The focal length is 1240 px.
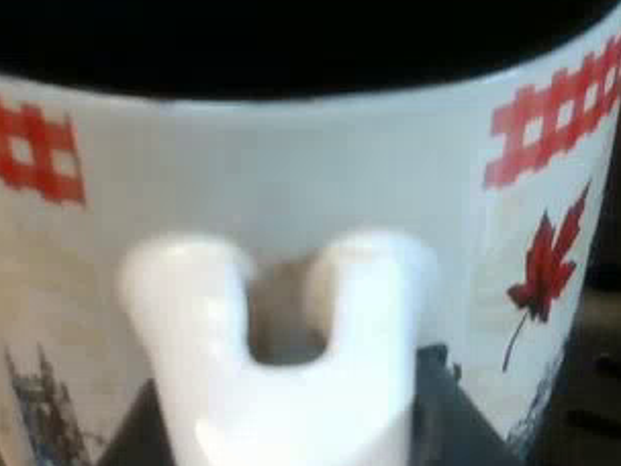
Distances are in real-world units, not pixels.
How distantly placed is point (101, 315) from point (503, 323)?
0.045 metres

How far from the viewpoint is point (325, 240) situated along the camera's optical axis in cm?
11.8

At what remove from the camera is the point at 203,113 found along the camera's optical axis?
11.0 centimetres

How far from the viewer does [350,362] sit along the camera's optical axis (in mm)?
104

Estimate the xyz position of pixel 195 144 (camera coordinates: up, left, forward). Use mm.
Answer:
(8, 10, 111)

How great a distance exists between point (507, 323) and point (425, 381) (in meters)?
0.038

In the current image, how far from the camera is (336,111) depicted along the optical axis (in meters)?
0.110

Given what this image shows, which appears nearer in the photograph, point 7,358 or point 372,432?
point 372,432

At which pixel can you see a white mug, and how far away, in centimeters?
(278,203), 11.5 centimeters

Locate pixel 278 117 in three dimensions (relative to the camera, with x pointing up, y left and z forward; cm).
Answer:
(1.0, 0.3, 11.0)

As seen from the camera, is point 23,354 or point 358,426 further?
point 23,354

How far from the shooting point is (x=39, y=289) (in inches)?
5.03

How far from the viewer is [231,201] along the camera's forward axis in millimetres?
115

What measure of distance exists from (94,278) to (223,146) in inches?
0.84

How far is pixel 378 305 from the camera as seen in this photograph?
0.363 ft

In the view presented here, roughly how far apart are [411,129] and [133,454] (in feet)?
0.132

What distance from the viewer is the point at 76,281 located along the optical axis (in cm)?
12.4
